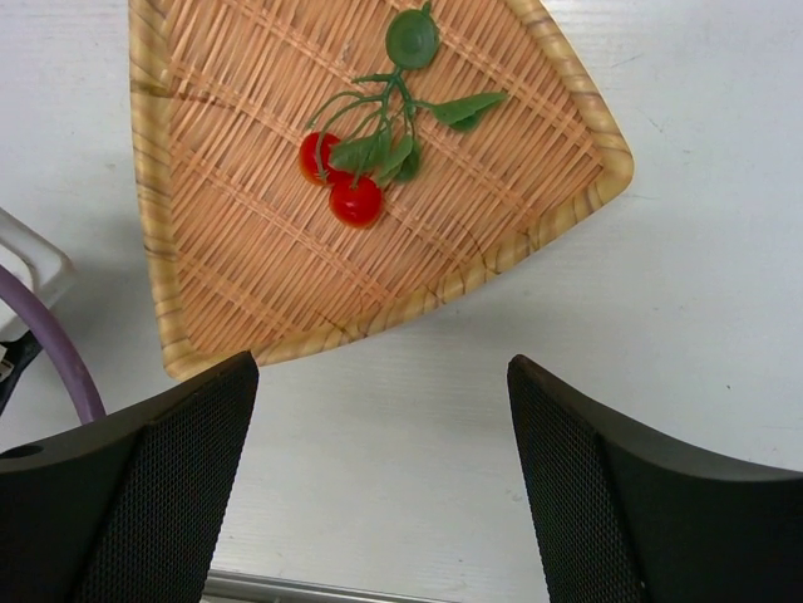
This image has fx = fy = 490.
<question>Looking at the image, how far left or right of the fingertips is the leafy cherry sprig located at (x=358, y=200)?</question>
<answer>1.5 centimeters to the left</answer>
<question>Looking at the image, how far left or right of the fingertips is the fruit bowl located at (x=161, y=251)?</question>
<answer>11.1 centimeters to the left</answer>
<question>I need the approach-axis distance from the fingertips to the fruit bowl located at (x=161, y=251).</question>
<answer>Approx. 8.8 centimeters</answer>
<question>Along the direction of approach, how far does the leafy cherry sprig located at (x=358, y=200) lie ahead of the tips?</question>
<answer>Approx. 10.4 centimeters</answer>
